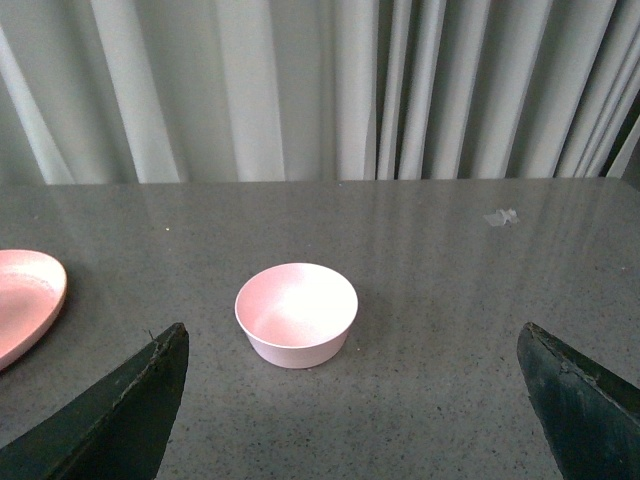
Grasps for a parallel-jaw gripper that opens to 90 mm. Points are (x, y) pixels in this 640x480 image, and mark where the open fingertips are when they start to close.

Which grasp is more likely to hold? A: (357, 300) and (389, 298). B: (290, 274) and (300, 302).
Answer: B

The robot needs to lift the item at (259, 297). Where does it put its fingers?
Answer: [[331, 318], [365, 316]]

